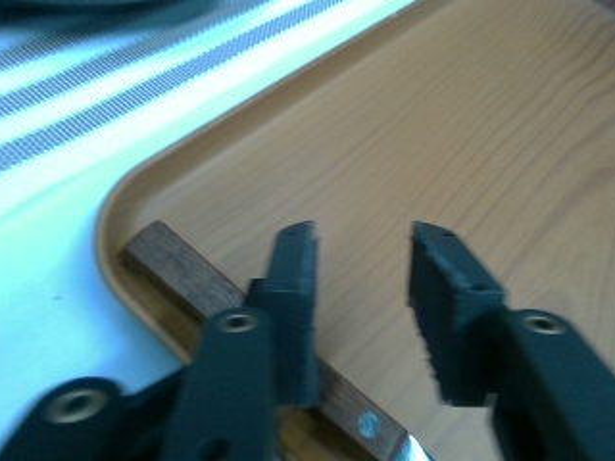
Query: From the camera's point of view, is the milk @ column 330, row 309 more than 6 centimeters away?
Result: Not visible.
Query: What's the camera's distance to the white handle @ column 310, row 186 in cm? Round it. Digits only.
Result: Not found.
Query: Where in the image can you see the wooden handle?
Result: column 179, row 262
